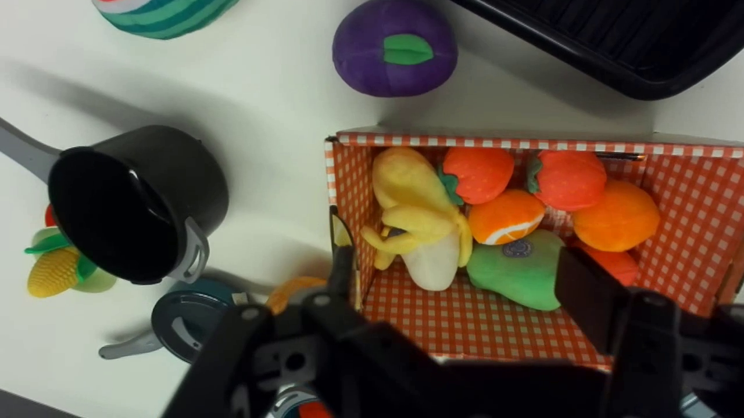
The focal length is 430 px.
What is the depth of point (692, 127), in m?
0.330
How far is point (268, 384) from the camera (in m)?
0.113
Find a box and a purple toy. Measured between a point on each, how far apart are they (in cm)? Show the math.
Box: at (522, 141), depth ~ 24.9 cm
Purple toy: at (394, 49), depth ~ 26.6 cm
Difference in the image plane ~ 9.5 cm
Depth difference = 26.6 - 24.9 = 1.7 cm
Straight-line distance = sqrt(difference in the image plane**2 + depth difference**2) = sqrt(9.5**2 + 1.7**2) = 9.7 cm
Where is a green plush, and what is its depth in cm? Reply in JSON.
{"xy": [517, 269], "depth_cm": 33.5}
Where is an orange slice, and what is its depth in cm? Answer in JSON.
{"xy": [505, 215], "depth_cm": 32.1}
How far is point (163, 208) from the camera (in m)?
0.404
